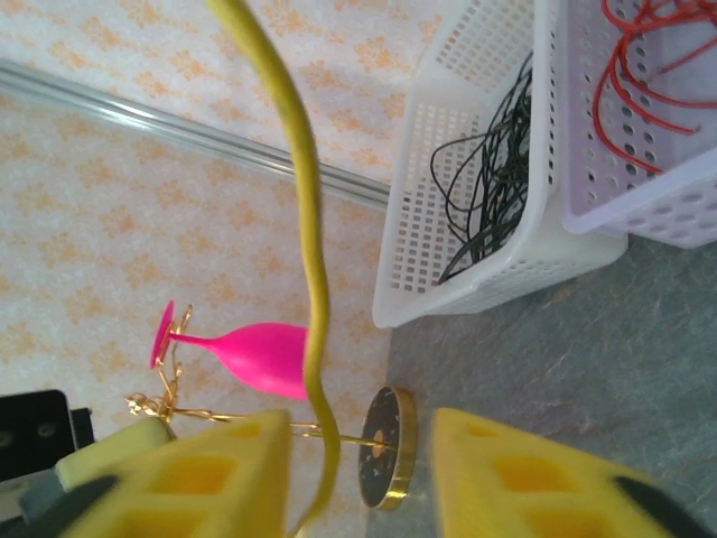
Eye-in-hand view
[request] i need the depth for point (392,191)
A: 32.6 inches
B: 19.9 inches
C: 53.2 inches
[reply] B
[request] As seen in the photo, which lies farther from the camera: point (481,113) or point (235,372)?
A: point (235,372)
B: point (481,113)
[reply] B
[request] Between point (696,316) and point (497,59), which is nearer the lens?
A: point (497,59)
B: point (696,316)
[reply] B
